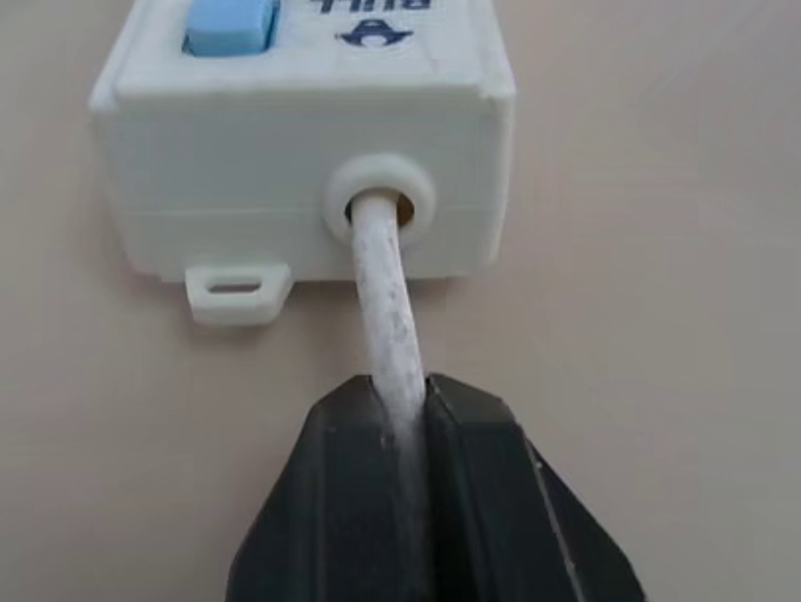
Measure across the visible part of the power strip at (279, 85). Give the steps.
Real span ≈ 6.1 cm
Edge pixels: (99, 129), (500, 33)
Span in pixels = sqrt((500 - 99)^2 + (129 - 33)^2) = 412 px
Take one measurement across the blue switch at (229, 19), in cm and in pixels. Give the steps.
Real span ≈ 1.3 cm
Edge pixels: (188, 19), (275, 19)
Span in pixels = 275 - 188 = 87 px
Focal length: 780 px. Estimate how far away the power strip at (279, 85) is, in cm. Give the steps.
Distance = focal length * real span / span in pixels = 780 * 6.1 / 412 = 11.5 cm
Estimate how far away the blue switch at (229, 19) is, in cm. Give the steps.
Distance = focal length * real span / span in pixels = 780 * 1.3 / 87 = 11.7 cm
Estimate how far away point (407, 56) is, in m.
0.11
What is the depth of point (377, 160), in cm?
11.1
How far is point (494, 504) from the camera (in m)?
0.07
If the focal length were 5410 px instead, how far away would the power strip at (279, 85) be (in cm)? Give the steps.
Distance = focal length * real span / span in pixels = 5410 * 6.1 / 412 = 80.1 cm
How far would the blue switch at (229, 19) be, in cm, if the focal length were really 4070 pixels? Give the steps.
Distance = focal length * real span / span in pixels = 4070 * 1.3 / 87 = 60.8 cm
